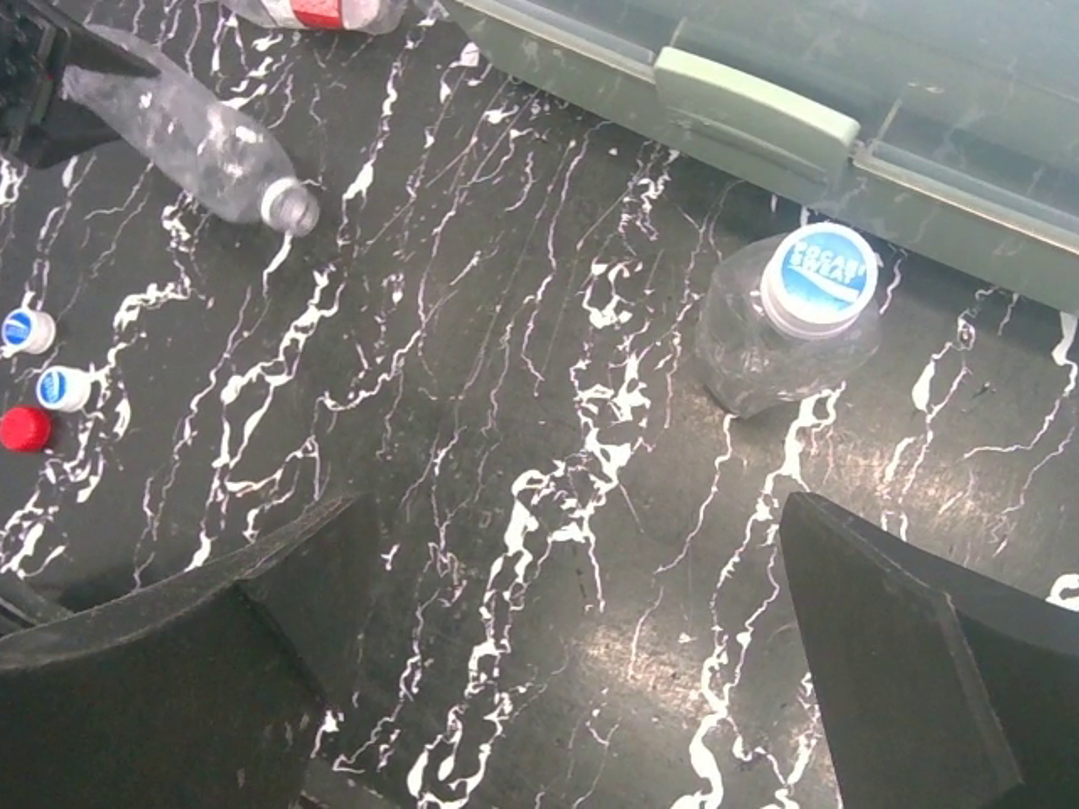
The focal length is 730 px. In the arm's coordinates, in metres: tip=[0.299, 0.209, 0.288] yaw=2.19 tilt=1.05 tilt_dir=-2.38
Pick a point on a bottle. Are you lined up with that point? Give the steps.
Bottle: pixel (211, 147)
Where the gripper would land if lowered straight down: (694, 520)
Gap right in the picture ~ -0.281 m
Gap up in the picture ~ 0.229 m
Picture right, in the arm's axes = (cos(yaw), sin(yaw)) = (cos(2.19), sin(2.19)) = (-0.580, 0.814)
Picture up, in the arm's axes = (-sin(yaw), cos(yaw)) = (-0.814, -0.580)
Move = gap right * picture right + gap up * picture up = -0.281 * (-0.580, 0.814) + 0.229 * (-0.814, -0.580) = (-0.023, -0.362) m
New position = tip + move = (0.299, 0.209) + (-0.023, -0.362) = (0.276, -0.153) m
Length of the move = sqrt((-0.023)**2 + (-0.362)**2) = 0.363 m
Lined up (within 0.02 m)? 0.363 >= 0.02, so no
